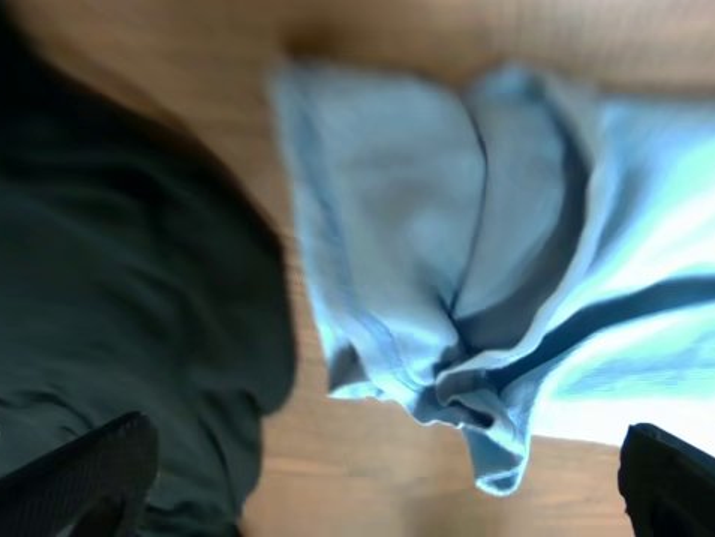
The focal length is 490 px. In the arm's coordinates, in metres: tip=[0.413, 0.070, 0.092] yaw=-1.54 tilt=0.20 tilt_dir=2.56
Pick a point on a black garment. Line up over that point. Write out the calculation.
Black garment: at (98, 290)
Going straight down, the gripper lands at: (413, 256)
Error right in the picture ≈ -0.127 m
Error up in the picture ≈ -0.038 m
Picture right, in the arm's axes = (cos(yaw), sin(yaw)) = (cos(-1.54), sin(-1.54)) = (0.031, -1.000)
Picture up, in the arm's axes = (-sin(yaw), cos(yaw)) = (1.000, 0.031)
Move = error right × picture right + error up × picture up = -0.127 × (0.031, -1.000) + (-0.038) × (1.000, 0.031) = (-0.042, 0.126) m
Target = tip + move = (0.413, 0.070) + (-0.042, 0.126) = (0.371, 0.196) m
Length of the move = √((-0.042)² + 0.126²) = 0.133 m
Lined up before moving (within 0.02 m)? 0.133 ≥ 0.02, so no
